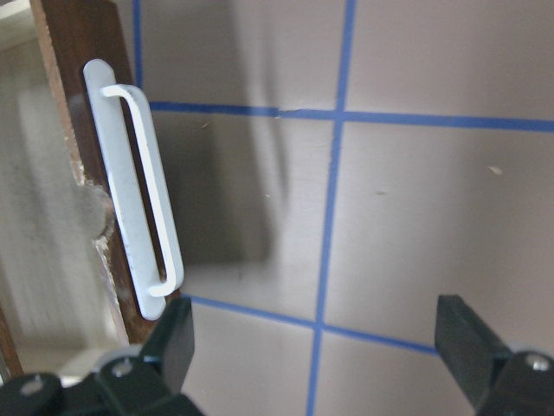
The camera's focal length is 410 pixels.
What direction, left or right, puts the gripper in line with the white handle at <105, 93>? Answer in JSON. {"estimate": "left"}
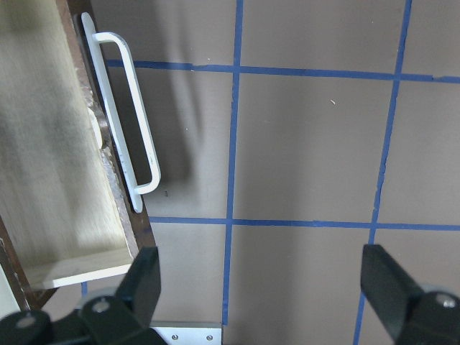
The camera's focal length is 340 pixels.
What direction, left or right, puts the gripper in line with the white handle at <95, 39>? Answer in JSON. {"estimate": "left"}
